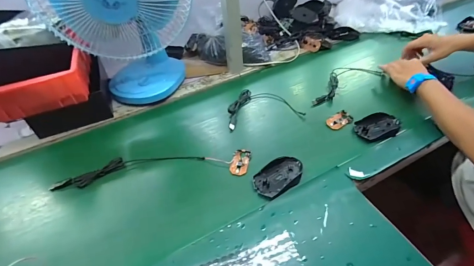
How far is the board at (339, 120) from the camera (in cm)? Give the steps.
Edge pixels: (328, 126), (349, 114)
Actual span ~ 6.1 cm
Span in pixels = sqrt((349 - 328)**2 + (126 - 114)**2) = 24 px
Focal length ~ 270 px
Distance from the camera = focal length * actual span / span in pixels = 270 * 6.1 / 24 = 68.6 cm
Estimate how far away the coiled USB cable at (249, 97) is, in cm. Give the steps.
Edge pixels: (229, 129), (305, 113)
Actual span ~ 20.8 cm
Span in pixels = sqrt((305 - 229)**2 + (129 - 113)**2) = 78 px
Distance from the camera = focal length * actual span / span in pixels = 270 * 20.8 / 78 = 72.0 cm
